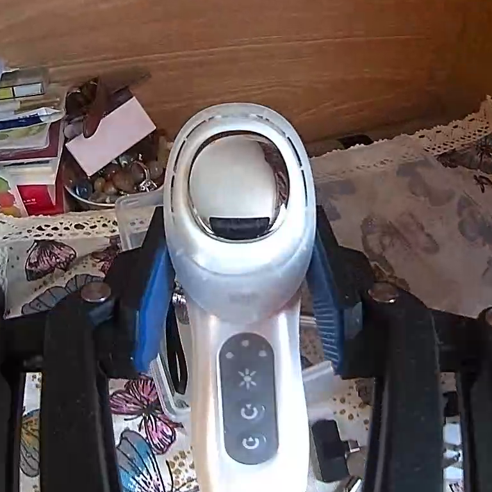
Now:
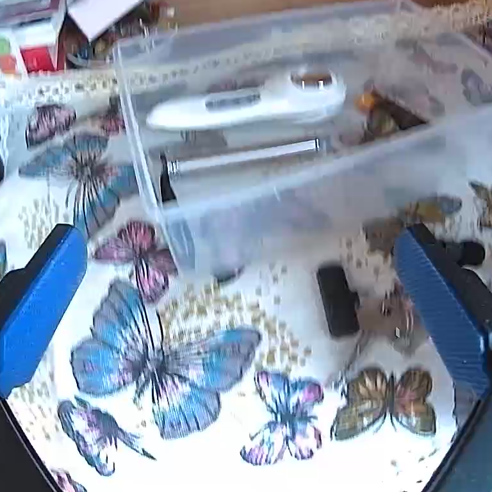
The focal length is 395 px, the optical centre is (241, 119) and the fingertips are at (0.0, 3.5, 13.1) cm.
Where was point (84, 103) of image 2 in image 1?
[84, 243]
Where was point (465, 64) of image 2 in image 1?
[462, 190]
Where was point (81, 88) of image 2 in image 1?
[81, 227]
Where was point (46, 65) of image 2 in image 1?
[45, 204]
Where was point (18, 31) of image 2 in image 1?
[16, 171]
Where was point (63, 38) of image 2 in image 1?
[61, 177]
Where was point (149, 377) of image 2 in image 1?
out of view
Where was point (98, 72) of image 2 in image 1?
[98, 213]
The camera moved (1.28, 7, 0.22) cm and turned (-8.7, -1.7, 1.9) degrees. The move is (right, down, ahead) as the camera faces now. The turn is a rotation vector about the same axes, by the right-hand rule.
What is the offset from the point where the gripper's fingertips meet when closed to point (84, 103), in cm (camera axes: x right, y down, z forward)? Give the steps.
Match in image 1: (84, 243)
Lens distortion: too large to triangulate
Depth by eye ~ 30.3 cm
Right of the camera ~ -12.7 cm
Down from the camera ~ -1.3 cm
From the fingertips = (right, down, depth) - fingertips = (-12.7, -1.3, 30.3) - (0.0, 3.5, 13.1) = (-12.7, -4.8, 17.2) cm
Between the fingers? no
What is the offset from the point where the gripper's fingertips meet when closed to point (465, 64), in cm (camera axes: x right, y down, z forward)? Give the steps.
Match in image 1: (462, 190)
Lens distortion: too large to triangulate
Depth by eye ~ 27.3 cm
Right of the camera ~ 17.6 cm
Down from the camera ~ -4.3 cm
From the fingertips = (right, down, depth) - fingertips = (17.6, -4.3, 27.3) - (0.0, 3.5, 13.1) = (17.6, -7.8, 14.2) cm
Between the fingers? no
